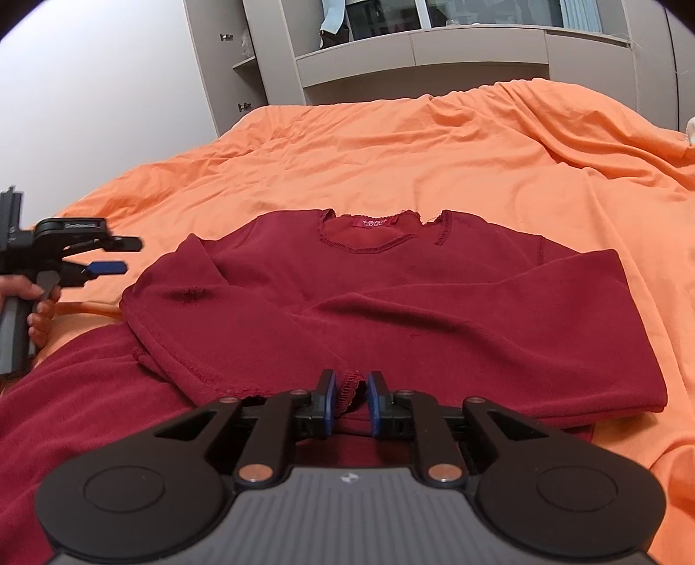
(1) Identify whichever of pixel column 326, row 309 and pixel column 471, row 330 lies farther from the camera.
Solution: pixel column 326, row 309
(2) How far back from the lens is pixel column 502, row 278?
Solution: roughly 23.0 centimeters
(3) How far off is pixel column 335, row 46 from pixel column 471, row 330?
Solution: roughly 186.1 centimeters
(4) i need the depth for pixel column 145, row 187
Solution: roughly 76.3 centimeters
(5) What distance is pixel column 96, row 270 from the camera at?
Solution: roughly 26.9 centimeters
